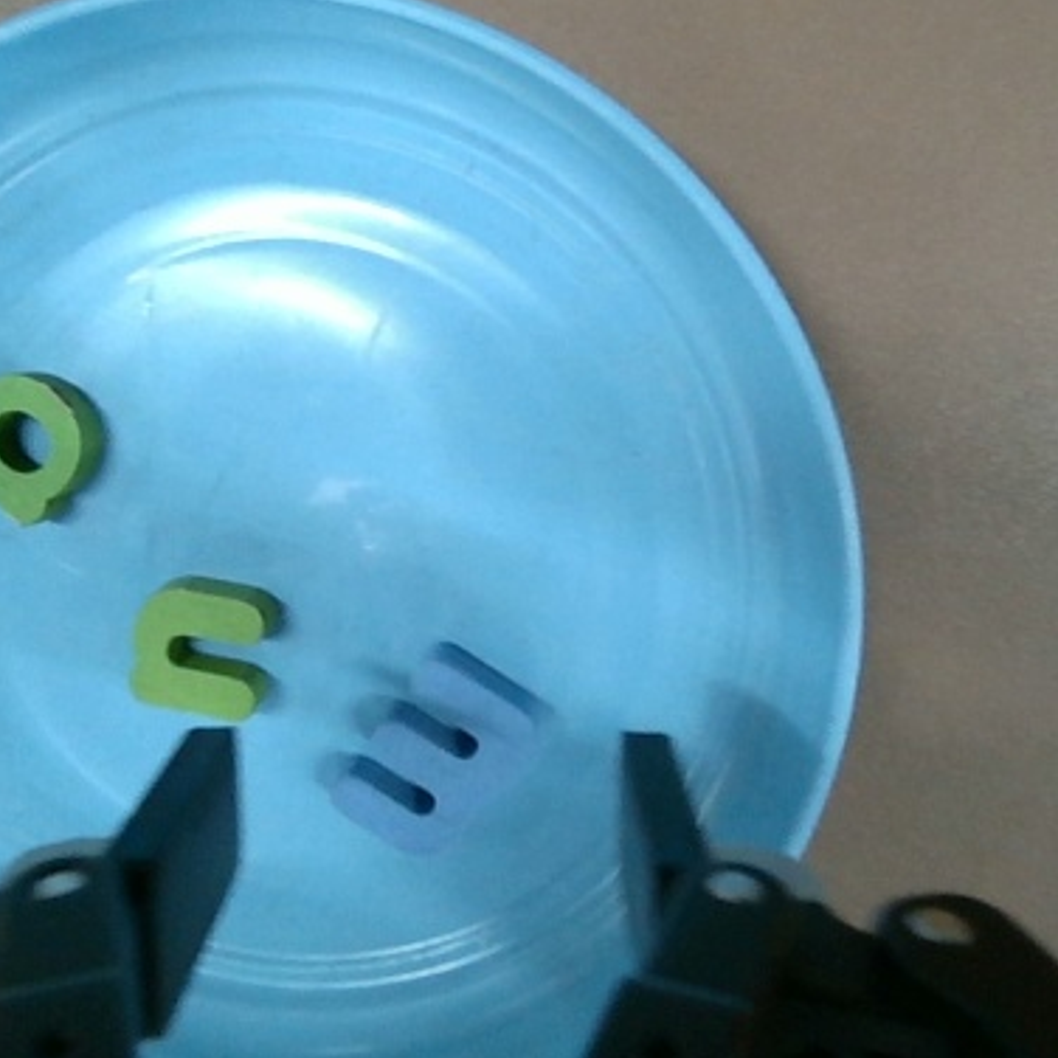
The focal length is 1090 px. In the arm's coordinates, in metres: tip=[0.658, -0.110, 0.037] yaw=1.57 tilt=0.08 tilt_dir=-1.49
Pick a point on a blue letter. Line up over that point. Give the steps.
Blue letter: pixel (437, 744)
Going straight down, the gripper lands at: (447, 748)
Offset right in the image ≈ -0.002 m
Offset up in the image ≈ 0.001 m
Image right, in the arm's axes = (cos(yaw), sin(yaw)) = (cos(1.57), sin(1.57)) = (0.001, 1.000)
Image up, in the arm's axes = (-sin(yaw), cos(yaw)) = (-1.000, 0.001)
Move = offset right × image right + offset up × image up = -0.002 × (0.001, 1.000) + 0.001 × (-1.000, 0.001) = (-0.001, -0.002) m
Target = tip + move = (0.658, -0.110) + (-0.001, -0.002) = (0.657, -0.112) m
Length of the move = √((-0.001)² + (-0.002)²) = 0.002 m
Lined up to begin with (within 0.02 m)? 0.002 < 0.02, so yes
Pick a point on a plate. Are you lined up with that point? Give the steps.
Plate: pixel (429, 204)
Going straight down, the gripper lands at: (447, 748)
Offset right in the image ≈ -0.001 m
Offset up in the image ≈ 0.095 m
Image right, in the arm's axes = (cos(yaw), sin(yaw)) = (cos(1.57), sin(1.57)) = (0.001, 1.000)
Image up, in the arm's axes = (-sin(yaw), cos(yaw)) = (-1.000, 0.001)
Move = offset right × image right + offset up × image up = -0.001 × (0.001, 1.000) + 0.095 × (-1.000, 0.001) = (-0.095, -0.001) m
Target = tip + move = (0.658, -0.110) + (-0.095, -0.001) = (0.563, -0.111) m
Length of the move = √((-0.095)² + (-0.001)²) = 0.095 m
Lined up (within 0.02 m)? 0.095 ≥ 0.02, so no
